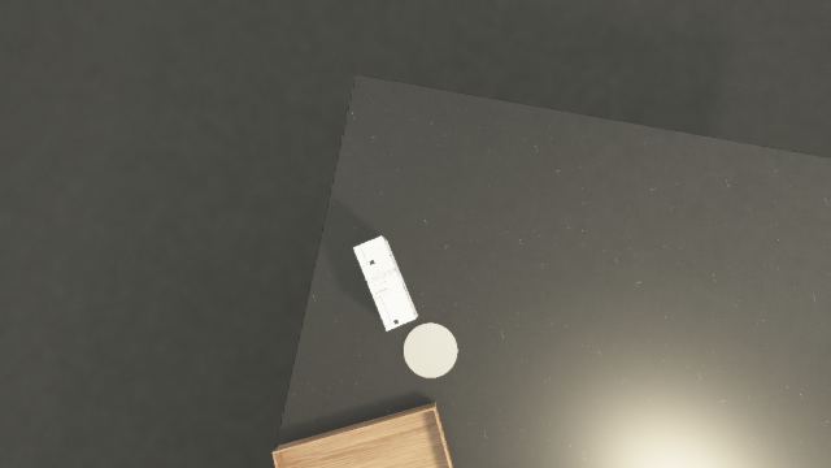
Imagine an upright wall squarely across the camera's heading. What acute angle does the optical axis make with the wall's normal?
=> approximately 84 deg
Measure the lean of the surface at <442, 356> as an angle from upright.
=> approximately 90 deg
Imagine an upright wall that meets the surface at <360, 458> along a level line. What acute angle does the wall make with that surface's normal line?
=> approximately 0 deg
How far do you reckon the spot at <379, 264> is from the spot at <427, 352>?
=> approximately 0.192m
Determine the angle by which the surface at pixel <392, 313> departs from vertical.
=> approximately 90 deg
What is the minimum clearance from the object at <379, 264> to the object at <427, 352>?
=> approximately 0.016m
